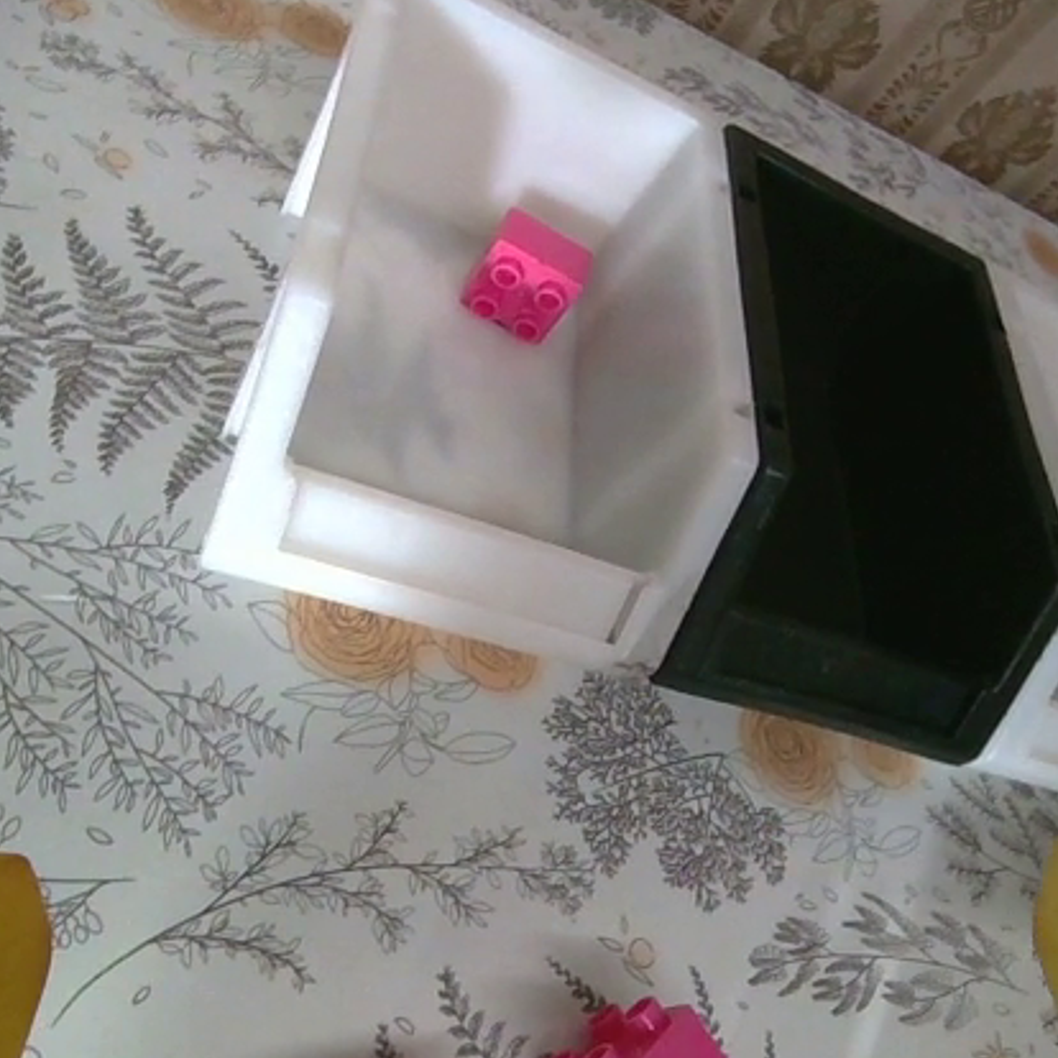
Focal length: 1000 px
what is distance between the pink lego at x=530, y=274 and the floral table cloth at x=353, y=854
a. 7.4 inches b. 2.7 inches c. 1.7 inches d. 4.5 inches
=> a
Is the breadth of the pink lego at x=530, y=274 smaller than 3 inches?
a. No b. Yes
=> b
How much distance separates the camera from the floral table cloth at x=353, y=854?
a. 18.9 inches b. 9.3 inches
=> b
